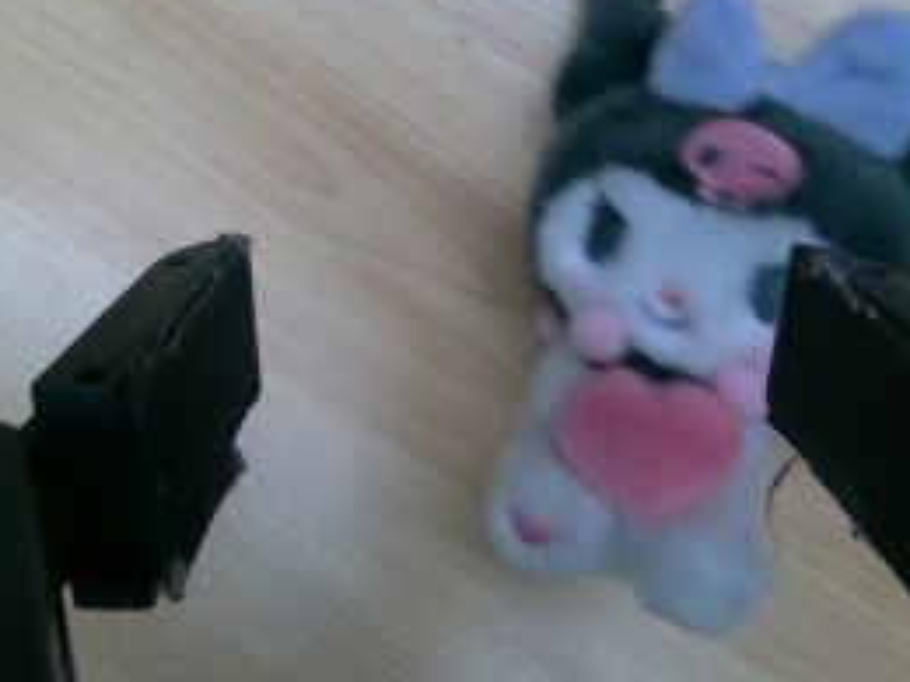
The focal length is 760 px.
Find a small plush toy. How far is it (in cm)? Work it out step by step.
Location: (680, 351)
Opposite edges: (626, 574), (809, 49)
Size in pixels = sqrt((809 - 626)^2 + (574 - 49)^2) = 556 px
Real size: about 10.7 cm
Distance from the camera = focal length * real size / size in pixels = 760 * 10.7 / 556 = 14.6 cm
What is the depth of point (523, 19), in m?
0.179
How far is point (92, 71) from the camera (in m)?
0.180
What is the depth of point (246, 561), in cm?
18.0
